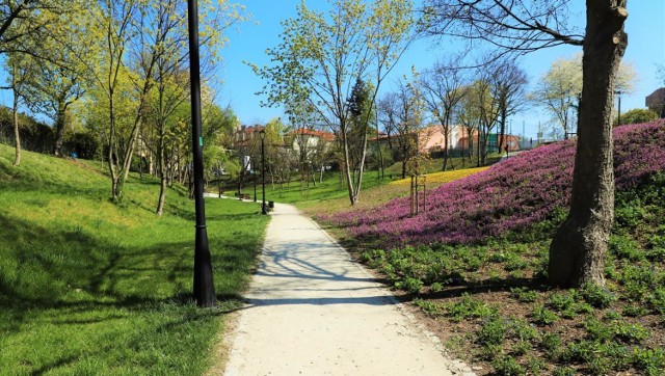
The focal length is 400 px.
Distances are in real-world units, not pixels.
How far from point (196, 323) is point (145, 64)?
14610 mm

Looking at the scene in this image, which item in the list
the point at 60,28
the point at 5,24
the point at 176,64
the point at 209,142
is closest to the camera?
the point at 5,24

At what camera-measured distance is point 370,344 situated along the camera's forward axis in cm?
461

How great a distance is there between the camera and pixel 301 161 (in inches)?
2422

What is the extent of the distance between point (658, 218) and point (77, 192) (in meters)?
15.6

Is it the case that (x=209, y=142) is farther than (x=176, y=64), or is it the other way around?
(x=209, y=142)

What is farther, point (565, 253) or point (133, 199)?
point (133, 199)

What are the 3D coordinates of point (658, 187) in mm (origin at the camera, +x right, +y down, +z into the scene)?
(6755, -11, 8328)

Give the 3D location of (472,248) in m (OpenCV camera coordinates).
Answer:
(3.06, 1.33, 8.80)

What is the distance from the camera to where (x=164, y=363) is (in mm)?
4027

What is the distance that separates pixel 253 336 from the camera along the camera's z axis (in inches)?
195

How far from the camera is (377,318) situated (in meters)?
5.51

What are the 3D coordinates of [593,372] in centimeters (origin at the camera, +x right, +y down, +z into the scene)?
(235, 166, 362)

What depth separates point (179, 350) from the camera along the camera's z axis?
14.3 feet

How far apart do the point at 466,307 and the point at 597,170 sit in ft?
8.82

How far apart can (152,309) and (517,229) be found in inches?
313

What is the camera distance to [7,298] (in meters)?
5.56

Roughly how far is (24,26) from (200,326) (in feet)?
38.0

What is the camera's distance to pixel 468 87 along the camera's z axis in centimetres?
4703

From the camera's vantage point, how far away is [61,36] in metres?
11.9

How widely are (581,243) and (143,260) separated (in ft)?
27.3

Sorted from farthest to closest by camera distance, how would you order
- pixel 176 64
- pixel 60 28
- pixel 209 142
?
pixel 209 142, pixel 176 64, pixel 60 28

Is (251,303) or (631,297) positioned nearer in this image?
(631,297)
